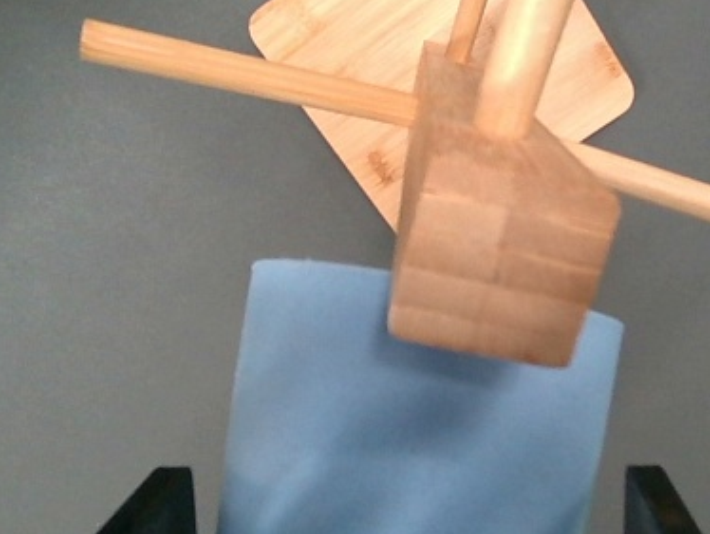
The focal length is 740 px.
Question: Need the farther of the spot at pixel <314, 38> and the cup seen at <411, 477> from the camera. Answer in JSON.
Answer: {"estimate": "spot at pixel <314, 38>"}

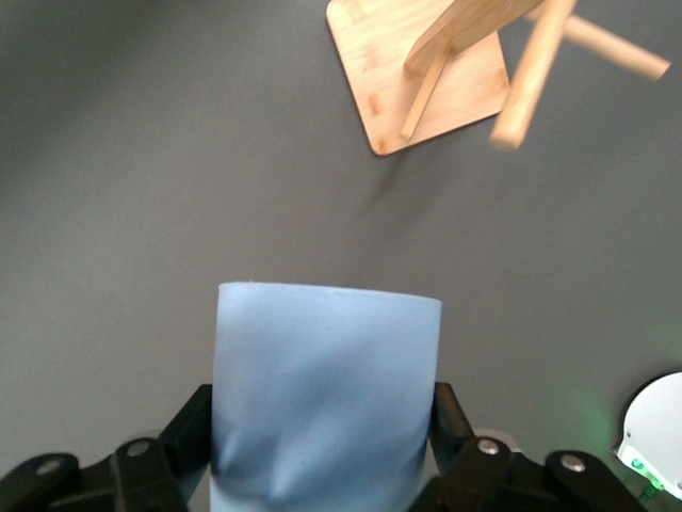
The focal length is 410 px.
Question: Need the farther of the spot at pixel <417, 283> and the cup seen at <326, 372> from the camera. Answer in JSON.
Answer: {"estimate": "spot at pixel <417, 283>"}

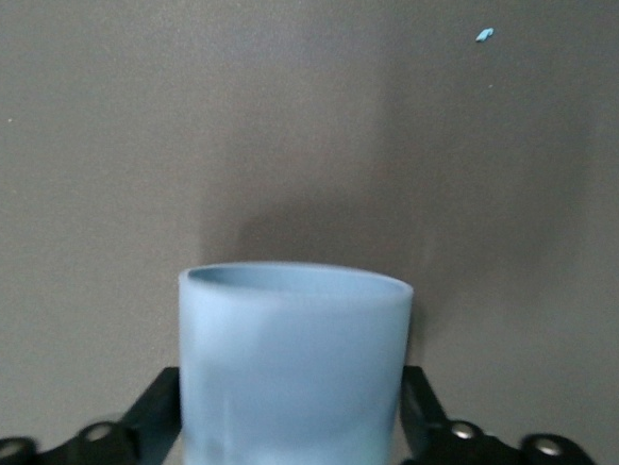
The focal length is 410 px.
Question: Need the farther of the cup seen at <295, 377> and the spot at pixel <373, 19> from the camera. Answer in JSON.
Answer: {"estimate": "spot at pixel <373, 19>"}

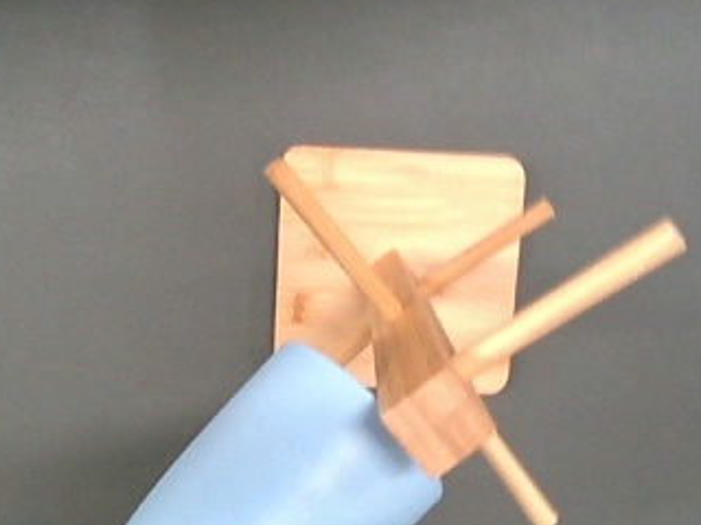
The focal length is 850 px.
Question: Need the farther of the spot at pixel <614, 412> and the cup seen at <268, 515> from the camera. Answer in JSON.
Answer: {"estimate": "spot at pixel <614, 412>"}

